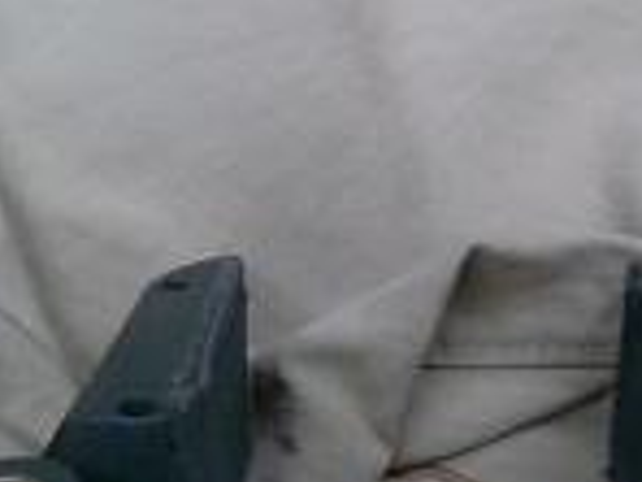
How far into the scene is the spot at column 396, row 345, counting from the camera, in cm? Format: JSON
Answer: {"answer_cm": 9.8}
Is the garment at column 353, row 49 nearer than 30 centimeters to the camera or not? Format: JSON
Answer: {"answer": true}
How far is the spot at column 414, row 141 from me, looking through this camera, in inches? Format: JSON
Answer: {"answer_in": 4.7}
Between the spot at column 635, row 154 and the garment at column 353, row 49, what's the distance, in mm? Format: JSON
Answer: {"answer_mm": 40}
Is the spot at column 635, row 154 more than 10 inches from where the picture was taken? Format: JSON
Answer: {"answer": false}
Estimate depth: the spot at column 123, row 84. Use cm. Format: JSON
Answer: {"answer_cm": 13.0}
